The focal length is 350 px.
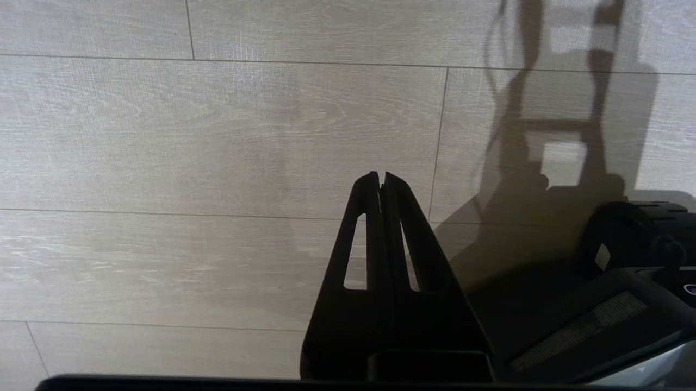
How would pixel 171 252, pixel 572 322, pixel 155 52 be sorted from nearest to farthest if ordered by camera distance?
pixel 572 322, pixel 155 52, pixel 171 252

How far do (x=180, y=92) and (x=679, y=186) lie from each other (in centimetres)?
62.9

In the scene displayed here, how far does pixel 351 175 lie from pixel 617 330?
302mm

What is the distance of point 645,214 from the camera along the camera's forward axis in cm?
38.1

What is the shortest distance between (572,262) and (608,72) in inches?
9.90

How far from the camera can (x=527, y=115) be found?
0.416 m

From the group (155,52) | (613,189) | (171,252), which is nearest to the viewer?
(155,52)

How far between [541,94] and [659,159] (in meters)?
0.178

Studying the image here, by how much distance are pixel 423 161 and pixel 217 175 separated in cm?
26.2

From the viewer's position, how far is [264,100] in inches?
16.33

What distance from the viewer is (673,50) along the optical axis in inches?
15.13

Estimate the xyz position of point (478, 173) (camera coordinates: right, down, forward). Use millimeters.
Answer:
(162, -32, 446)

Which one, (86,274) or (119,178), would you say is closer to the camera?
(119,178)

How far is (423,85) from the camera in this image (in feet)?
1.329

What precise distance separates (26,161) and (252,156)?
0.977 feet

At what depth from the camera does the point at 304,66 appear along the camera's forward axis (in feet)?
1.310

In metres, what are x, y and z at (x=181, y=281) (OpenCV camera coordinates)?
(-0.248, 0.122, 0.521)

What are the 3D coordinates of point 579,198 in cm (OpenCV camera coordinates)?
(29.9, 0.0, 45.6)

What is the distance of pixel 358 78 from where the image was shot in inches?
15.89

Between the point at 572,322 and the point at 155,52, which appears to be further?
the point at 155,52

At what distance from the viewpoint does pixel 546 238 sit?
18.89 inches

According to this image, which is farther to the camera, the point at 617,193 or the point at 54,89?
the point at 617,193

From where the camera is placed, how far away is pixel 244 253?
1.637 feet
